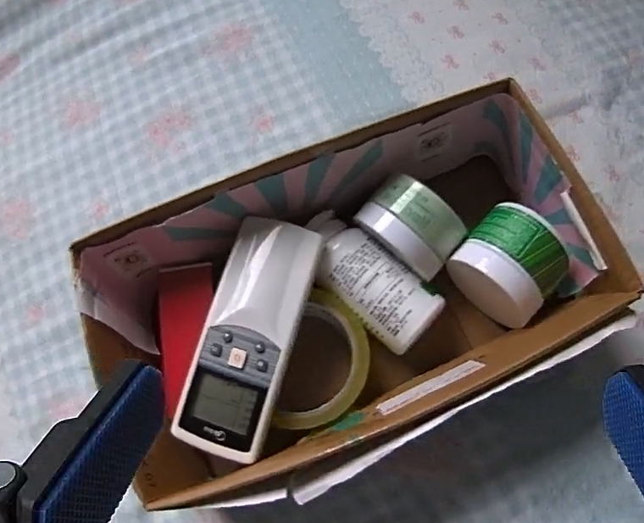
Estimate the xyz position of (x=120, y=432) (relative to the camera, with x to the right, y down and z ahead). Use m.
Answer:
(-0.041, 0.034, 0.095)

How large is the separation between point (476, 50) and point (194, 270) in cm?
31.8

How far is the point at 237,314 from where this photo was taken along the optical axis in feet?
1.084

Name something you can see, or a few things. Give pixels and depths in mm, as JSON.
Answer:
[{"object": "open cardboard box", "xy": [542, 349], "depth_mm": 259}, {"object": "long white plastic remote control", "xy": [250, 325], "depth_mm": 328}, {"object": "white cylindrical bottle", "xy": [381, 289], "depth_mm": 342}]

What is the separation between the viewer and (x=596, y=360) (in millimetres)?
345

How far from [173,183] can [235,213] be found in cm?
12.5

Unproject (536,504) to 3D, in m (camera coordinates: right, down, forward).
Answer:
(0.146, 0.175, 0.319)

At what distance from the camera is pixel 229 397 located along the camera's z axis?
31.4 cm

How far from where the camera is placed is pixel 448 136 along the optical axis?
0.348m

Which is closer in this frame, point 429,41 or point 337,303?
point 337,303

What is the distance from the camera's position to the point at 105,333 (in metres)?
0.316

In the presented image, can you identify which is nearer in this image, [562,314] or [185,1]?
[562,314]

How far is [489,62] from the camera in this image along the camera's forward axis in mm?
439

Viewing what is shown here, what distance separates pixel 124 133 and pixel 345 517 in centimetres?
38.2

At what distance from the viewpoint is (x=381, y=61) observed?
45.1 centimetres

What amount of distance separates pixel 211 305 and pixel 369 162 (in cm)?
14.5

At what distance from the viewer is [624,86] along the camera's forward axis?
41.5 centimetres

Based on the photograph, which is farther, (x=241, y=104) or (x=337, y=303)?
(x=241, y=104)
